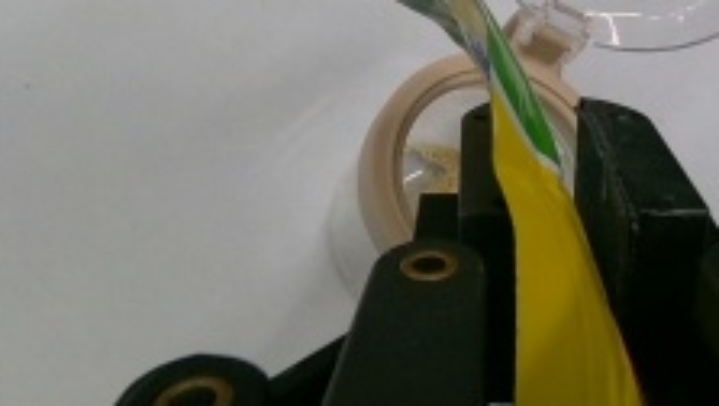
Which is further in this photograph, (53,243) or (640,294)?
(53,243)

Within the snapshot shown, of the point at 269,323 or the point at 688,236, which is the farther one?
the point at 269,323

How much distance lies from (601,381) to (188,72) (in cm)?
25.0

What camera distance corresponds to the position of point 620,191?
8.0 centimetres

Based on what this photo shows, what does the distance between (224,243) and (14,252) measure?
6.9cm

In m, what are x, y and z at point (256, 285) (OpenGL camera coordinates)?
(-0.037, -0.031, -0.277)

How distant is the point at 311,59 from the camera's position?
0.301 metres

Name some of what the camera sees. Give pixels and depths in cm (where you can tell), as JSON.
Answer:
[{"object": "yellow bag", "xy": [572, 375], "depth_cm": 7.1}, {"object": "open jar", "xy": [443, 140]}]

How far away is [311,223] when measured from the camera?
0.937 ft

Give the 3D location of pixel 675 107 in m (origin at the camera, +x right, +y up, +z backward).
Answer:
(0.157, 0.047, -0.327)

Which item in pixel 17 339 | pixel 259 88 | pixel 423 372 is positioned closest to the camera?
pixel 423 372

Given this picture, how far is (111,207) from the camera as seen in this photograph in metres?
0.275

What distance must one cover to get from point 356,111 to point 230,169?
5.6 cm

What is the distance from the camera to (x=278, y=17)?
0.303 m

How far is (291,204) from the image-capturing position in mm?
286

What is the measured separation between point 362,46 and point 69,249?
0.451 ft

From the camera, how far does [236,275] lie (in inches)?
10.91

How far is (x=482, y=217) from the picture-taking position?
0.292 ft
